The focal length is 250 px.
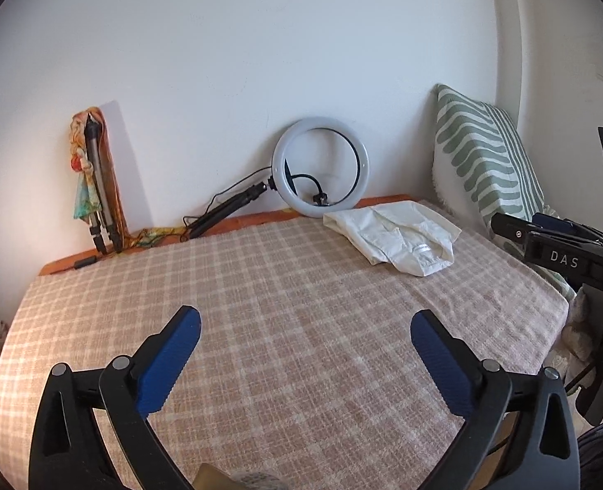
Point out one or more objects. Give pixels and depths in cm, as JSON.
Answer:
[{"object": "folded white shirt", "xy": [402, 237], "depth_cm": 50.2}, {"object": "checked beige cover", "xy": [286, 307], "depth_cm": 38.4}]

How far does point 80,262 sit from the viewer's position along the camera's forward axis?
1.463 ft

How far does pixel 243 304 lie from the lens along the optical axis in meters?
0.386

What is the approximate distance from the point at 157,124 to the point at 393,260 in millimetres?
558

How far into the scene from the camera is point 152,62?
377 mm

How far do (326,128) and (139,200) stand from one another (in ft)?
1.575

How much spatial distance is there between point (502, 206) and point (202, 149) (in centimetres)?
80.7

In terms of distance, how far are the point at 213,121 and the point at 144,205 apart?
25.3cm

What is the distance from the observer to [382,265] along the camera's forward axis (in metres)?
0.470

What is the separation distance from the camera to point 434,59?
602mm

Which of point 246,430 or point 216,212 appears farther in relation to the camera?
point 216,212

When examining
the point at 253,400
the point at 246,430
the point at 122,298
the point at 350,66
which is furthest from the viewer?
the point at 350,66

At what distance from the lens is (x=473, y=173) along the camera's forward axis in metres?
0.638

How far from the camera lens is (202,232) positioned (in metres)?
0.553

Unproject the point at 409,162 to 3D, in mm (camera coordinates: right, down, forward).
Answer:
(351, -268, 766)

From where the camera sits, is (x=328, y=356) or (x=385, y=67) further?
(x=385, y=67)

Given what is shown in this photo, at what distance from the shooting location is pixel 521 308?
13.53 inches

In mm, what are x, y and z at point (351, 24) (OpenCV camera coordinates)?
(126, -565, 476)
